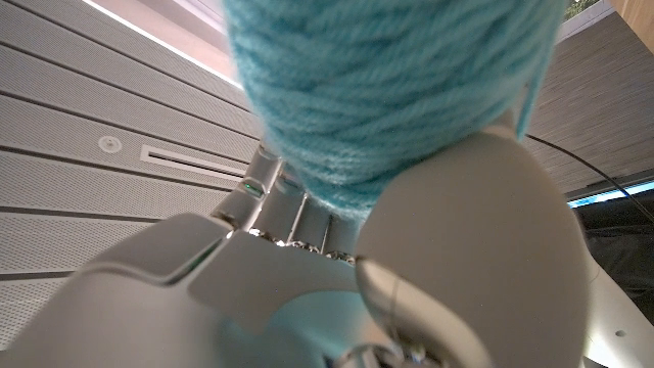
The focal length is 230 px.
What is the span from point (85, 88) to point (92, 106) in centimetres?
8.4

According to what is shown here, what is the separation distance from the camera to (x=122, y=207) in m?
0.970

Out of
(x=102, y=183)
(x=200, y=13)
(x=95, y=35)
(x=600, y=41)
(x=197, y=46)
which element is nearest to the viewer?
(x=200, y=13)

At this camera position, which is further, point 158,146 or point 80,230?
point 158,146

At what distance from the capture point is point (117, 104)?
1084mm

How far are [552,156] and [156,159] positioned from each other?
267.4 centimetres

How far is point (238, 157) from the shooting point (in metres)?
1.496

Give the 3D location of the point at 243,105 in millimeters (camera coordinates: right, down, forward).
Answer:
(-646, -590, 1681)

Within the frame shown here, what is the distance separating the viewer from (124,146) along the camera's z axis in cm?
105.0

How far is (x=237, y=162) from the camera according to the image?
4.860 feet

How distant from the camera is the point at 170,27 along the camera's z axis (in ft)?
1.938

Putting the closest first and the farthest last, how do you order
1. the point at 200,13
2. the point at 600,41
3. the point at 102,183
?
the point at 200,13 → the point at 102,183 → the point at 600,41

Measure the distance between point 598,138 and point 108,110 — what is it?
118.88 inches

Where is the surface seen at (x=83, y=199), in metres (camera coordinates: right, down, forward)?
(-0.968, 0.028, 0.888)

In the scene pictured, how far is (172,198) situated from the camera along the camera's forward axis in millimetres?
1123

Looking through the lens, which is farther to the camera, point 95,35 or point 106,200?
point 95,35

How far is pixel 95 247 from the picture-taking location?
866 mm

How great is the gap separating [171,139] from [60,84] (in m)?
0.414

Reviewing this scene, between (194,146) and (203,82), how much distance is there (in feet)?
1.560

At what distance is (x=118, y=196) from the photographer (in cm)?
97.0

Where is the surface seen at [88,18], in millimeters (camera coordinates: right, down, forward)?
(-1193, -787, 1120)

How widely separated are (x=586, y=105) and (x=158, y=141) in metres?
2.728

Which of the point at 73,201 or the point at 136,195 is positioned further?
the point at 136,195
